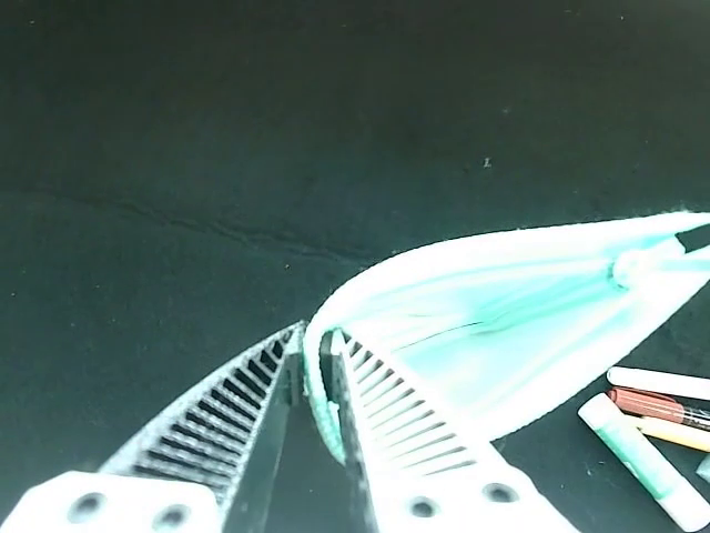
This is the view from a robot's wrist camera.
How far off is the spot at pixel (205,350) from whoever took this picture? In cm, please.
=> 32.7 cm.
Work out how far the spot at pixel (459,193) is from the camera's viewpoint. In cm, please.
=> 35.8 cm.
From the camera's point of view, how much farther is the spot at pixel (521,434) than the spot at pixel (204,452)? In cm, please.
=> 21.9 cm.
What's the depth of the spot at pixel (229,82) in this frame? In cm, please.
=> 38.6 cm.
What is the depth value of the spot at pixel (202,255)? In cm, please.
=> 34.7 cm.
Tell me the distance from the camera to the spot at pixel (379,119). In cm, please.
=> 37.6 cm.
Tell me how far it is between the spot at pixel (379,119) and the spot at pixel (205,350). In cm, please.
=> 20.6 cm.
